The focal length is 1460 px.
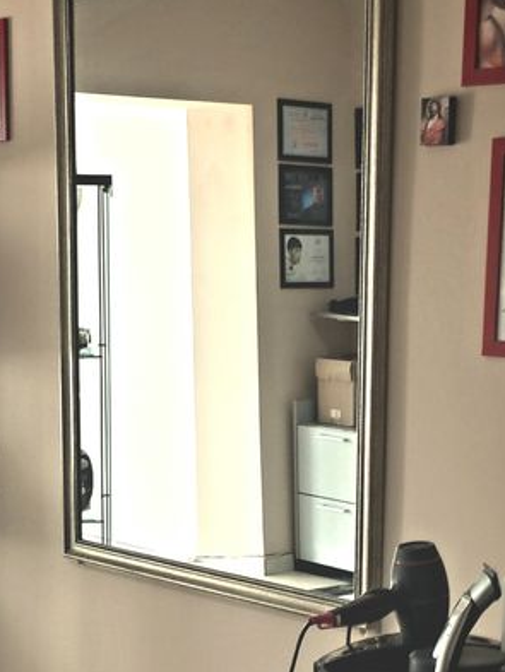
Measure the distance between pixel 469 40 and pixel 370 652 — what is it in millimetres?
1002

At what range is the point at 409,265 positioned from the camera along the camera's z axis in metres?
2.55

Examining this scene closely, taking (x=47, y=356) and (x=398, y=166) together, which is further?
(x=47, y=356)

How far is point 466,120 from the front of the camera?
96.7 inches

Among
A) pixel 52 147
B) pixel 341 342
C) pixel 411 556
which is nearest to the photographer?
pixel 411 556

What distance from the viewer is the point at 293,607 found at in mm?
2726

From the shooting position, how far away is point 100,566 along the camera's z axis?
3.14 metres

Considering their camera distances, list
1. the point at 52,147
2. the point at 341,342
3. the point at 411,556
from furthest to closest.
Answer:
the point at 52,147
the point at 341,342
the point at 411,556

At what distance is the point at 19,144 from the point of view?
328cm

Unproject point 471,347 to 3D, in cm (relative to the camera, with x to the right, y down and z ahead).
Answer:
(37, 2, 246)

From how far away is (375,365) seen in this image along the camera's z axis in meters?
2.58

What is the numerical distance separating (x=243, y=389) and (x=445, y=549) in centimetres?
54

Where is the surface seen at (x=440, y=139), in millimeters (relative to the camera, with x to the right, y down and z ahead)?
(313, -325, 2478)

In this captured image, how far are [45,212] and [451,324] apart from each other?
111 centimetres

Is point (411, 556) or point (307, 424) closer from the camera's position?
point (411, 556)

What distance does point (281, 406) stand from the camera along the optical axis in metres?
2.74

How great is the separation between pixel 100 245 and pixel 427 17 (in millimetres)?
904

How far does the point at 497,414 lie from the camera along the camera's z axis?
95.5 inches

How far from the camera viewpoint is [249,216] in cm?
277

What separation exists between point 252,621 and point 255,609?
0.09 ft

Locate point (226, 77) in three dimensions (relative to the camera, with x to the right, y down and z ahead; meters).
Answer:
(-0.05, -0.48, 2.81)

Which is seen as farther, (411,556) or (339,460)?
(339,460)

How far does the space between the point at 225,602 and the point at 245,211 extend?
778 millimetres
